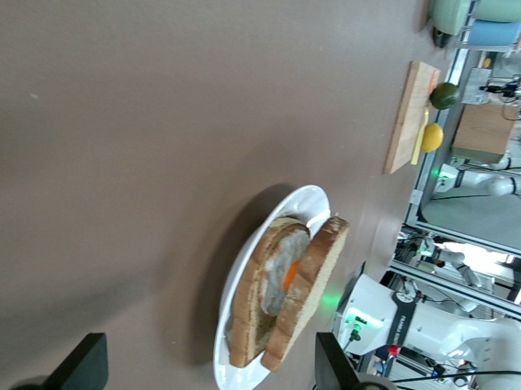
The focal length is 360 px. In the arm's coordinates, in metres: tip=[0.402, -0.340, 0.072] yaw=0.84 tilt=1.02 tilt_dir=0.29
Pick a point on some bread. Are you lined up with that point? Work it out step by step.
Bread: at (322, 252)
Going straight down, the gripper lands at: (105, 274)
Error right in the image ~ 0.151 m
Error up in the image ~ -0.053 m (measured in the arm's xy plane; from this camera angle, the point appears above the landing spot)
Image right, in the arm's axes = (cos(yaw), sin(yaw)) = (cos(0.84), sin(0.84)) = (0.667, 0.745)
Image up, in the arm's axes = (-sin(yaw), cos(yaw)) = (-0.745, 0.667)
Move = error right * image right + error up * image up = 0.151 * (0.667, 0.745) + (-0.053) * (-0.745, 0.667) = (0.140, 0.077) m
New position = tip + move = (0.402, -0.340) + (0.140, 0.077) = (0.542, -0.263) m
Length of the move = sqrt(0.140**2 + 0.077**2) = 0.160 m
Lined up (within 0.02 m)? 0.160 >= 0.02, so no
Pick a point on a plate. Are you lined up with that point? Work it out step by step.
Plate: at (306, 204)
Going straight down, the gripper lands at: (105, 274)
Error right in the image ~ 0.219 m
Error up in the image ~ -0.055 m (measured in the arm's xy plane; from this camera angle, the point appears above the landing spot)
Image right, in the arm's axes = (cos(yaw), sin(yaw)) = (cos(0.84), sin(0.84)) = (0.667, 0.745)
Image up, in the arm's axes = (-sin(yaw), cos(yaw)) = (-0.745, 0.667)
Move = error right * image right + error up * image up = 0.219 * (0.667, 0.745) + (-0.055) * (-0.745, 0.667) = (0.187, 0.126) m
New position = tip + move = (0.402, -0.340) + (0.187, 0.126) = (0.589, -0.214) m
Length of the move = sqrt(0.187**2 + 0.126**2) = 0.225 m
Lined up (within 0.02 m)? 0.225 >= 0.02, so no
